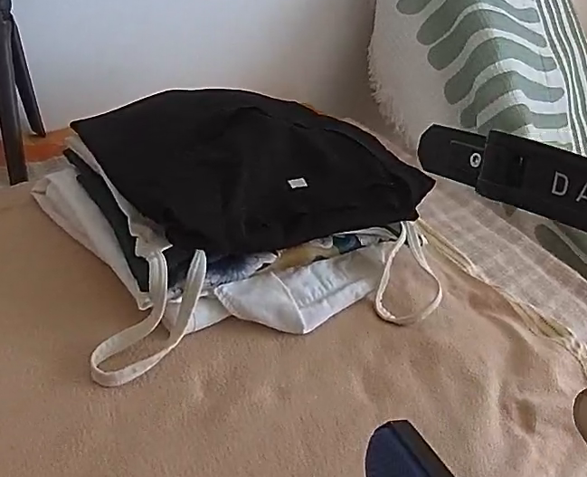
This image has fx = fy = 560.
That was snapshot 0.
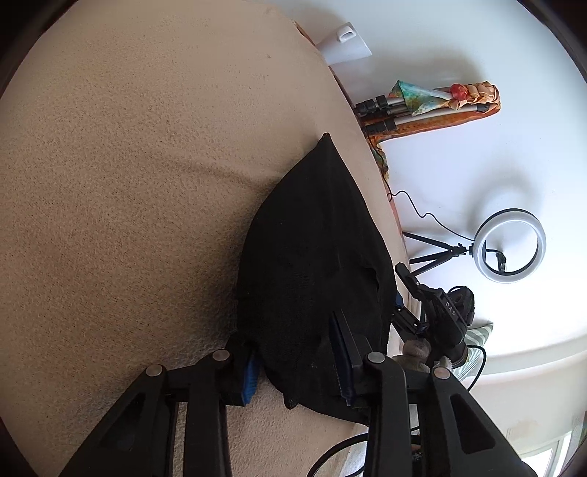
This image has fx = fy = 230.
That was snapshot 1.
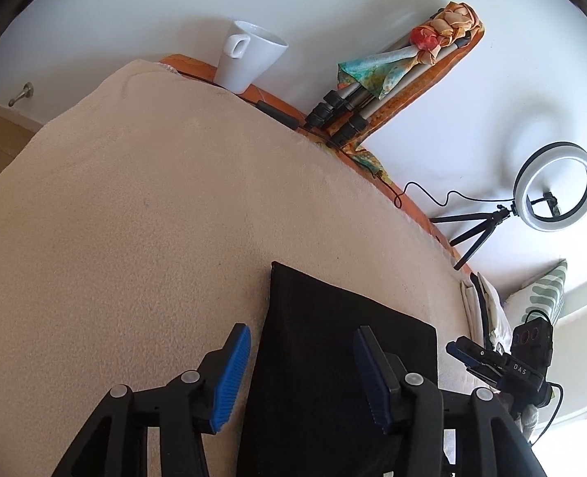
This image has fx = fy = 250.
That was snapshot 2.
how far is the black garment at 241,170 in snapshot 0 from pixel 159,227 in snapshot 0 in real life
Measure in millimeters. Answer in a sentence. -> The straight-line distance between pixel 159,227 in snapshot 0 and the black garment at 241,170 in snapshot 0 is 75 mm.
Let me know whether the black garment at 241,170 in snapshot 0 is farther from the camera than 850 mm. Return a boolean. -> False
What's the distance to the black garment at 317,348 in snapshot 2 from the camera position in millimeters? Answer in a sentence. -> From where the picture was taken, the black garment at 317,348 in snapshot 2 is about 171 mm away.
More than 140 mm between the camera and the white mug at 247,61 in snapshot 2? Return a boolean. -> True
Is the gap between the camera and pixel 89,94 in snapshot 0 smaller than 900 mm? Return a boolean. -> True
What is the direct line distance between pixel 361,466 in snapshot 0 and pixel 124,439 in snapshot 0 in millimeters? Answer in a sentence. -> The straight-line distance between pixel 361,466 in snapshot 0 and pixel 124,439 in snapshot 0 is 131 mm.
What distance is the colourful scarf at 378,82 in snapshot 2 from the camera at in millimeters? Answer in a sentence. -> The colourful scarf at 378,82 in snapshot 2 has a depth from the camera of 272 mm.
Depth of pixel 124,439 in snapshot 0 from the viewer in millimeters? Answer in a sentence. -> Pixel 124,439 in snapshot 0 lies at roughly 263 mm from the camera.
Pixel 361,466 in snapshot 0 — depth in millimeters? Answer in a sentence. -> Looking through the camera, pixel 361,466 in snapshot 0 is about 292 mm away.
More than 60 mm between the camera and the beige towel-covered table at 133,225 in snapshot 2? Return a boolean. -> True
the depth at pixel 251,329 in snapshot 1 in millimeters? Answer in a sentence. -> The distance from the camera to pixel 251,329 in snapshot 1 is 100 mm.
